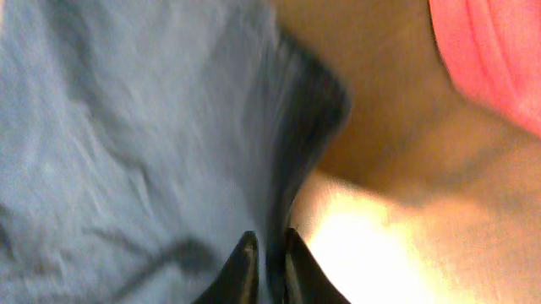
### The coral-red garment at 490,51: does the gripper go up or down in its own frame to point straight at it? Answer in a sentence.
It's up in the gripper's frame.

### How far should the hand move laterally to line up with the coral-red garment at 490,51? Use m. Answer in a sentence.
My estimate is 0.081 m right.

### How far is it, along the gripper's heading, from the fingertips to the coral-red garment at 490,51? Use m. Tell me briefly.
The coral-red garment at 490,51: 0.034 m.

